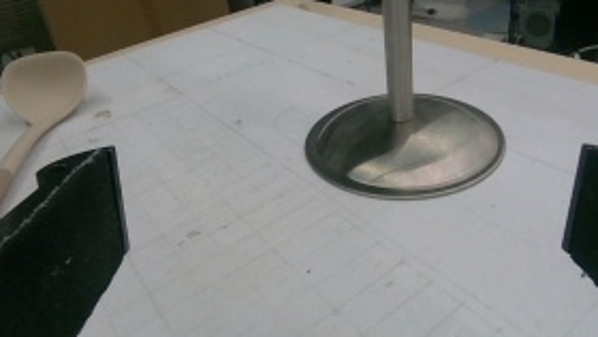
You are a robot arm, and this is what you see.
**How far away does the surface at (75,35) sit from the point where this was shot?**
Roughly 175.0 cm.

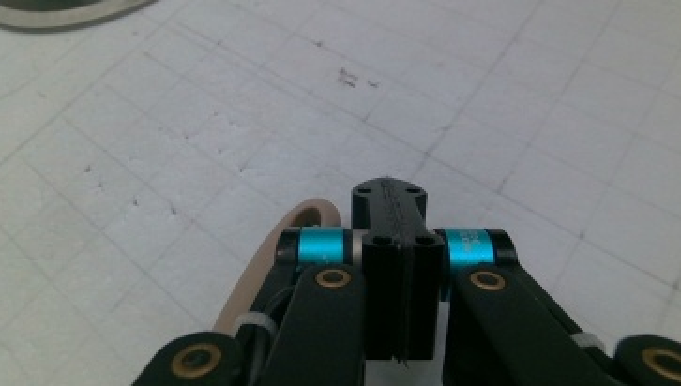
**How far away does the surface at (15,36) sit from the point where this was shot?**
Roughly 17.9 cm.

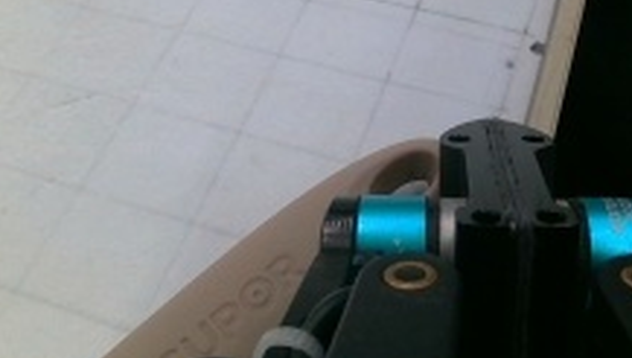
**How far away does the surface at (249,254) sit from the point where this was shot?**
Roughly 10.1 cm.

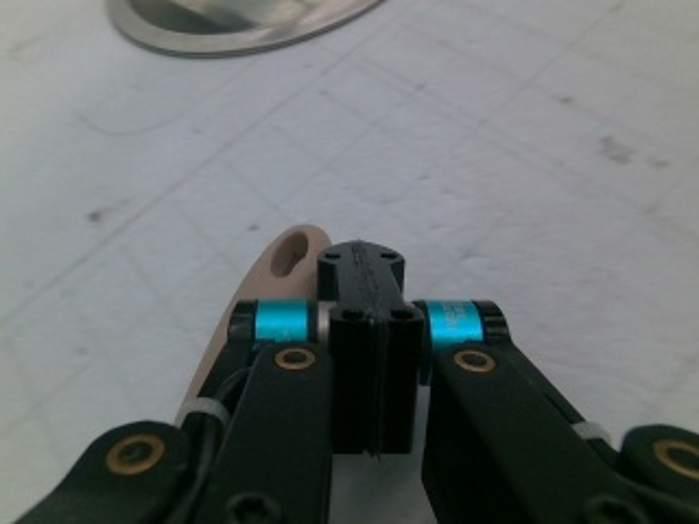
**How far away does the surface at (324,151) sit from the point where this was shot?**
Roughly 13.9 cm.

